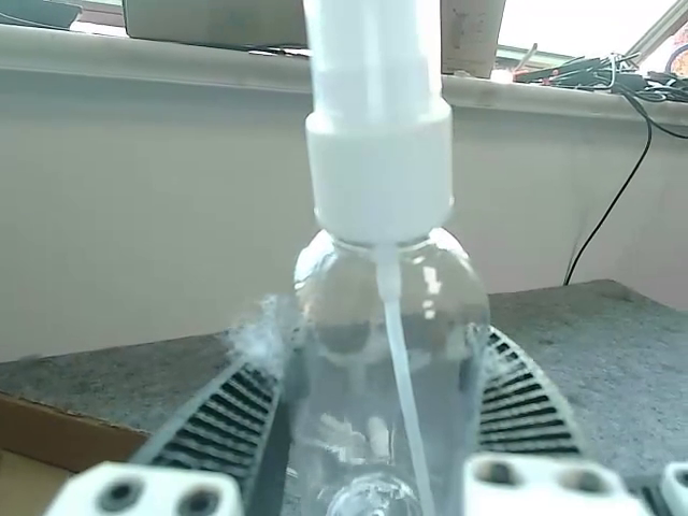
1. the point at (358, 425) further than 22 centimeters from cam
no
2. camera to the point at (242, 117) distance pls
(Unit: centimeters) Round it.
about 45 centimeters
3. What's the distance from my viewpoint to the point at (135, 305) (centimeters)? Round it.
about 45 centimeters
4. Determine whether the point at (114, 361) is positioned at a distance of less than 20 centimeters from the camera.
no
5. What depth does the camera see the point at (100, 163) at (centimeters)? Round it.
about 40 centimeters
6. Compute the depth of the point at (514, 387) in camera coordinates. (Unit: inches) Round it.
about 4 inches
